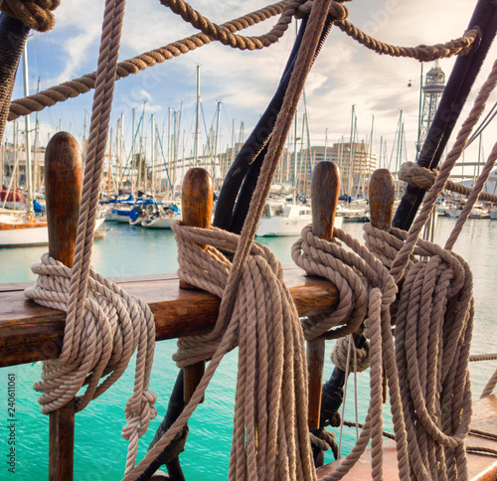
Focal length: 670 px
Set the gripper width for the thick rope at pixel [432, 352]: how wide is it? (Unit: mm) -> The thick rope at pixel [432, 352] measures 123mm across.
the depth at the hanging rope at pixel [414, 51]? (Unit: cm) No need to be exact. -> The range from the camera to the hanging rope at pixel [414, 51] is 132cm.
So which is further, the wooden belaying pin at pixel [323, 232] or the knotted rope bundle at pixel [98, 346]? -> Depth comparison of the wooden belaying pin at pixel [323, 232] and the knotted rope bundle at pixel [98, 346]: the farther is the wooden belaying pin.
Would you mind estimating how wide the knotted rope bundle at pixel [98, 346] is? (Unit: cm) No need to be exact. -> The breadth of the knotted rope bundle at pixel [98, 346] is about 18cm.
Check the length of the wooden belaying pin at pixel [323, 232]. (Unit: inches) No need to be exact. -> The length of the wooden belaying pin at pixel [323, 232] is about 18in.
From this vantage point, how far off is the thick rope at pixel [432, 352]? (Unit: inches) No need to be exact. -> Measured from the camera, the thick rope at pixel [432, 352] is 45in away.
